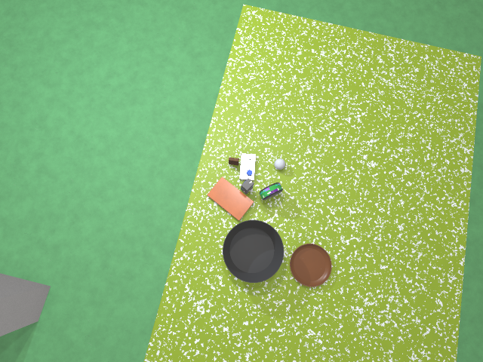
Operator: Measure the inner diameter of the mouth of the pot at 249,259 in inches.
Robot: Approx. 8 inches.
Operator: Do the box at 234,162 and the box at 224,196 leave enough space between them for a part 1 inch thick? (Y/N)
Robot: Y.
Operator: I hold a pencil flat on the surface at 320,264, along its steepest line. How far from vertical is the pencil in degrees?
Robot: Approx. 90 degrees.
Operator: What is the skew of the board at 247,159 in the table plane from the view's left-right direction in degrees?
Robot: Approx. 86 degrees.
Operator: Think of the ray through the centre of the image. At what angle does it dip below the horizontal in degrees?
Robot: Approx. 78 degrees.
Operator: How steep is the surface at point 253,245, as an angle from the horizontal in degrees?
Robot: Approx. 0 degrees.
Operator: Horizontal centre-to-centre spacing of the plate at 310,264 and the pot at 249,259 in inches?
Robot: Approx. 9 inches.
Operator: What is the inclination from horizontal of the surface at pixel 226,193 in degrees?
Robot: Approx. 0 degrees.
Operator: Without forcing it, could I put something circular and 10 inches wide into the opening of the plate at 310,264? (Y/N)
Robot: N.
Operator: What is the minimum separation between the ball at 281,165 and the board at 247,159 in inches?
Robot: Approx. 3 inches.
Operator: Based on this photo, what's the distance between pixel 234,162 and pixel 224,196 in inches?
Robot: Approx. 5 inches.
